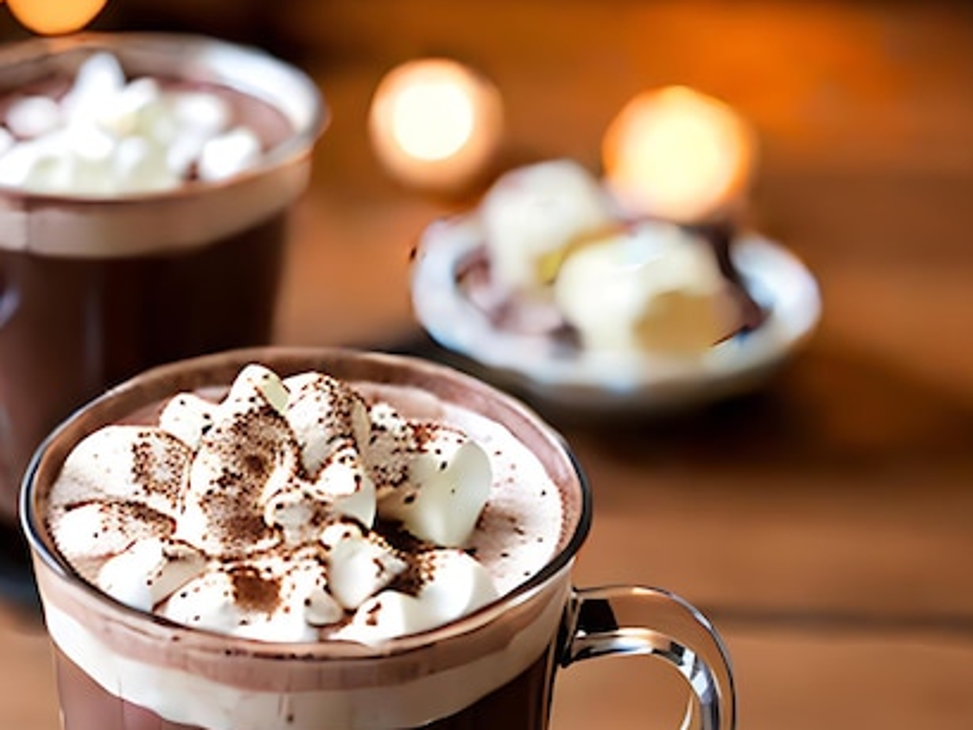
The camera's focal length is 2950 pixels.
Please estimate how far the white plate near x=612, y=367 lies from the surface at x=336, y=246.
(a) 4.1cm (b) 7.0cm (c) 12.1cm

(c)

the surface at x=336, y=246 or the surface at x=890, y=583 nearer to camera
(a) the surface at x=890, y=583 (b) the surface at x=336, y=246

(a)

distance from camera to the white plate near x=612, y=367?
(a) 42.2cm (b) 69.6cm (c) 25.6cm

(b)

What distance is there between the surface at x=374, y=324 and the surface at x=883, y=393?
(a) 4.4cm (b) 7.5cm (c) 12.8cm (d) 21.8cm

(c)

